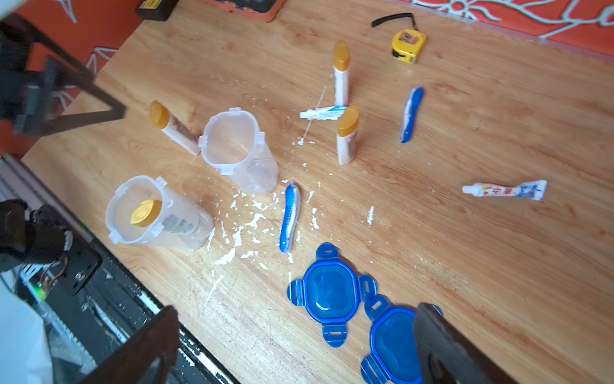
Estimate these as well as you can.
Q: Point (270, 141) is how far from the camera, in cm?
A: ~46.1 centimetres.
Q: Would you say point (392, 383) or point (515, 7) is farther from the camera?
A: Point (515, 7).
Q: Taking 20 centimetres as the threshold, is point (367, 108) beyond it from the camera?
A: Yes.
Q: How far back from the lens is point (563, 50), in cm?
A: ~43.4 centimetres.
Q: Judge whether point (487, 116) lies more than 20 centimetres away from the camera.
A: Yes.
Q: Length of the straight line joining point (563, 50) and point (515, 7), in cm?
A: ~10.8 centimetres.
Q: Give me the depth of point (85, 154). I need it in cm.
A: ~51.1 centimetres.
